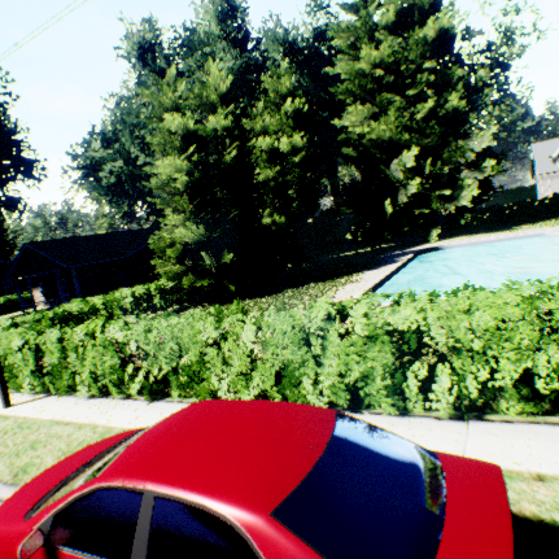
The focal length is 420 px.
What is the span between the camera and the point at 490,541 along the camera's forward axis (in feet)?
8.17

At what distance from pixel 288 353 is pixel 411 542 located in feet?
15.2

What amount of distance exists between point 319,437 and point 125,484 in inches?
57.5

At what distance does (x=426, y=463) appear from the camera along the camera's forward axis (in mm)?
3149

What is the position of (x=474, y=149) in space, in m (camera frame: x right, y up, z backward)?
(15.31, 10.35, -34.26)

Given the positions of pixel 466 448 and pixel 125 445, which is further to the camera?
pixel 466 448

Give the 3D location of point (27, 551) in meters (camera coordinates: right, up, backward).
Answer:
(-1.92, -2.07, -3.02)

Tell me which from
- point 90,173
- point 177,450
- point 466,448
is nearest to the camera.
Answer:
point 177,450

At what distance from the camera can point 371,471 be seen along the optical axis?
2.89 metres

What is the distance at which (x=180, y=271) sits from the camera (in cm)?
2236

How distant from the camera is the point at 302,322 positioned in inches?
285

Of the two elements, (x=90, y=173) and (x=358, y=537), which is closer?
(x=358, y=537)

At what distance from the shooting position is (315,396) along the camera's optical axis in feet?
22.6

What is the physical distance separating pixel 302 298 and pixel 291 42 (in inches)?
1905

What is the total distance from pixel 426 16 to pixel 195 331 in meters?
37.5

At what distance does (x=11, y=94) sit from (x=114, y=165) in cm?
1098

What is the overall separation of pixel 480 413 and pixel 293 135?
98.4 feet

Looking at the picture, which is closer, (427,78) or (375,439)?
(375,439)

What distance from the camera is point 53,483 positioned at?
4.01m

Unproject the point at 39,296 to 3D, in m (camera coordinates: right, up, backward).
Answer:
(-25.35, -1.75, -41.87)

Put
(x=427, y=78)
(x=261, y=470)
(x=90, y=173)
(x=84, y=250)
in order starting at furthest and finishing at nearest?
(x=90, y=173)
(x=427, y=78)
(x=84, y=250)
(x=261, y=470)

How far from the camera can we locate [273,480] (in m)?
2.68

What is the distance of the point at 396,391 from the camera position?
6.49 meters
